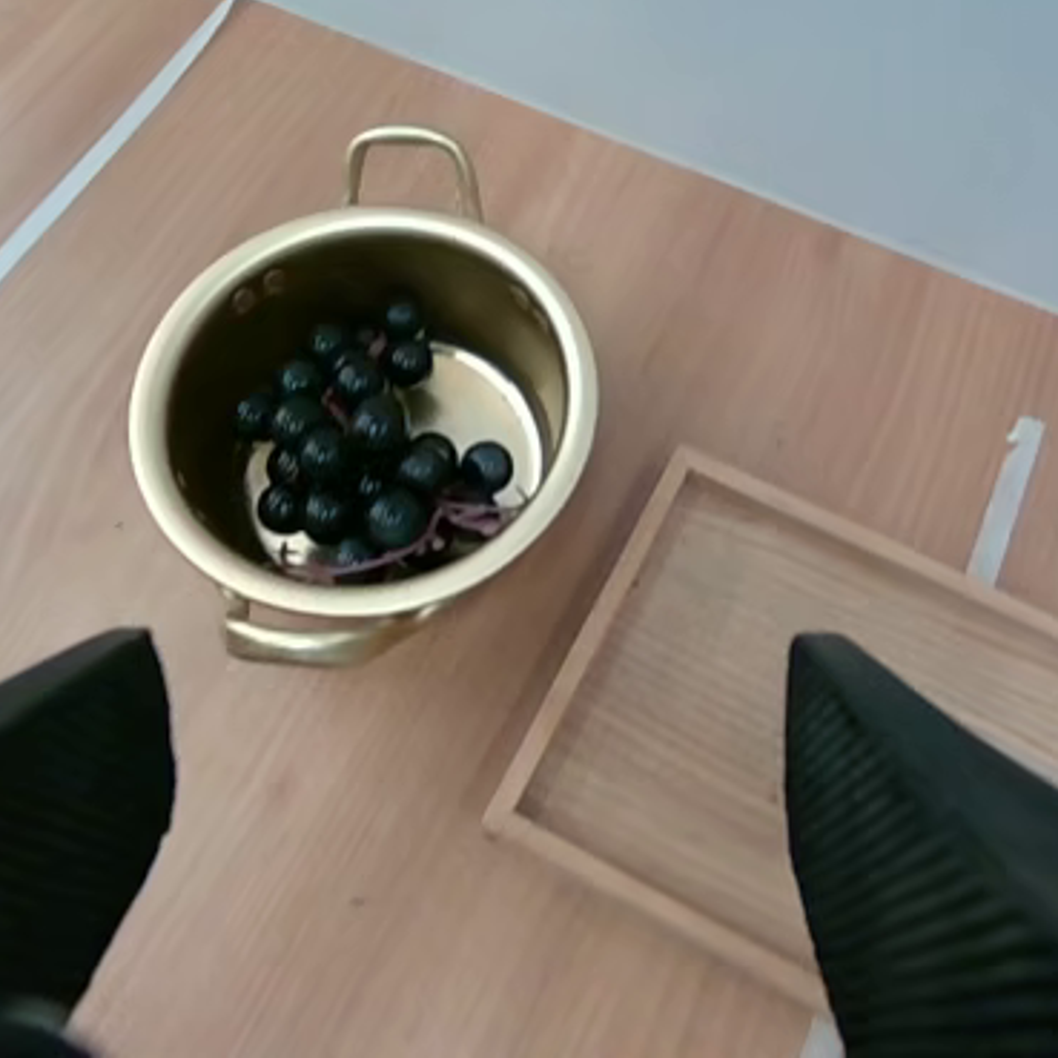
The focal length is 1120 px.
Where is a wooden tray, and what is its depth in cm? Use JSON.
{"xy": [646, 772], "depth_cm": 39.7}
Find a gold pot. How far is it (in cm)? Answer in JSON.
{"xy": [514, 356], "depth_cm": 46.4}
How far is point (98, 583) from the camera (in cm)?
43.4
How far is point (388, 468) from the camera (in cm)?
39.9
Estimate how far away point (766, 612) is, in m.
0.427
